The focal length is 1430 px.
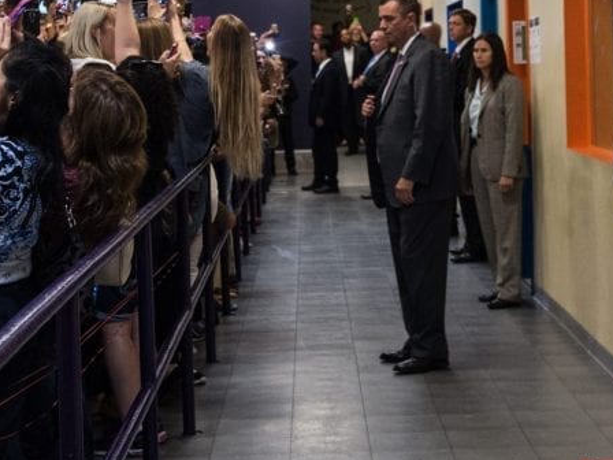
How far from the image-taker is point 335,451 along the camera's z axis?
5086 mm

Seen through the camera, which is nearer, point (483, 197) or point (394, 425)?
point (394, 425)

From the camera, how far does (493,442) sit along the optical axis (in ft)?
16.9

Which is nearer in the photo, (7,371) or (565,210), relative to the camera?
(7,371)

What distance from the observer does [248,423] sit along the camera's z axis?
5.49 meters

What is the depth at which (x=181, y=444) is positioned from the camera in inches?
206

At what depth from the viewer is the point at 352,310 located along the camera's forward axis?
7.84 metres

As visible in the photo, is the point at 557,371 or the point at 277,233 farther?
the point at 277,233

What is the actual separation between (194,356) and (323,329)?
0.79 m

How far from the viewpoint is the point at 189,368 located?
530 cm

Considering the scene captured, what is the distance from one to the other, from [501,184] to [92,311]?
387 cm

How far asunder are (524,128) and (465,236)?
5.48 ft

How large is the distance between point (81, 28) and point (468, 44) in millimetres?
4130

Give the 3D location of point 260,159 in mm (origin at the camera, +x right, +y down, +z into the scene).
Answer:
(-226, -348, 7067)

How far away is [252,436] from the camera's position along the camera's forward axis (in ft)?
17.4

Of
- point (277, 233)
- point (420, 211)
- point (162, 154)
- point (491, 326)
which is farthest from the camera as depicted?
point (277, 233)

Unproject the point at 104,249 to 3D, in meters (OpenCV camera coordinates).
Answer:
(-0.46, 0.05, 3.21)

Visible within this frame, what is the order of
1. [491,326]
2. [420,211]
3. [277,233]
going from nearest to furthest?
[420,211] < [491,326] < [277,233]

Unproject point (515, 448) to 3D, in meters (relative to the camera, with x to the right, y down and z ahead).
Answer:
(0.72, 0.76, 5.08)

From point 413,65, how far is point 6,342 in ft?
14.1

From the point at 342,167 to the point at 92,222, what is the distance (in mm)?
13454

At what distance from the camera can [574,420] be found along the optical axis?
5428 mm

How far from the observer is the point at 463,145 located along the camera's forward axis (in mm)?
8938
